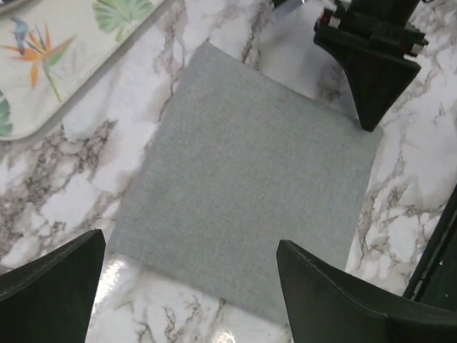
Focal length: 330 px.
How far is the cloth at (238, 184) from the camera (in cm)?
37.2
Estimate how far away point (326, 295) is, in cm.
9.4
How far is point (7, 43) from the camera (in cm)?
35.2
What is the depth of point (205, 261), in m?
0.346
